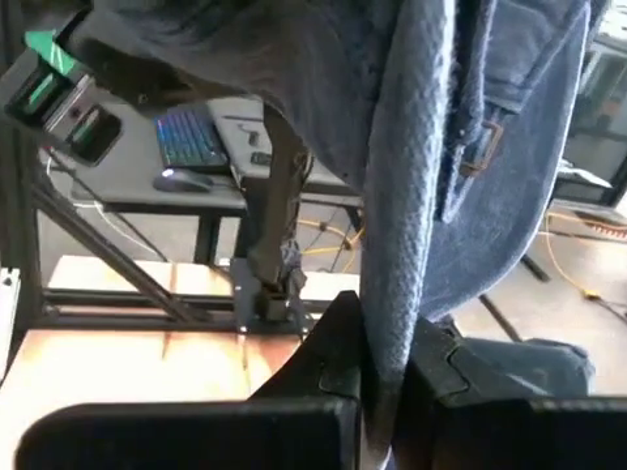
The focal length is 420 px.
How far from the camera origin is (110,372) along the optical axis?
23.64 inches

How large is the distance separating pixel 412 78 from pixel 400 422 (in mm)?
59

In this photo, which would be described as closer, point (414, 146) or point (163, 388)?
point (414, 146)

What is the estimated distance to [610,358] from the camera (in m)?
2.340

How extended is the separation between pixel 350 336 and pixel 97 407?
0.161 ft

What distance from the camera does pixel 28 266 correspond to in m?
0.584

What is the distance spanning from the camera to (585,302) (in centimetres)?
281.8

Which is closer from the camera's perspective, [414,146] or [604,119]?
[414,146]

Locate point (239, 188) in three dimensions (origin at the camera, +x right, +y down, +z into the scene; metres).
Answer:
(-0.176, -0.112, 1.028)

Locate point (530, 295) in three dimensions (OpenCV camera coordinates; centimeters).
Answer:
(144.4, 40.3, 274.6)

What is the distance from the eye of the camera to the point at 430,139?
0.070 meters

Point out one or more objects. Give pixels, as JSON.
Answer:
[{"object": "buckle", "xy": [480, 144]}]

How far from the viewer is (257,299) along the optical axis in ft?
2.435

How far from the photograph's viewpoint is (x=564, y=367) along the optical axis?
1.169 ft

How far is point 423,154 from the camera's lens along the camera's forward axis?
7.0 centimetres

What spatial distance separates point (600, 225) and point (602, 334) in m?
2.049

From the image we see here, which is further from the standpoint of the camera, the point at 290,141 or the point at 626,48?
the point at 626,48

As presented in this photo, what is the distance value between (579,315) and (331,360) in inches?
124.42
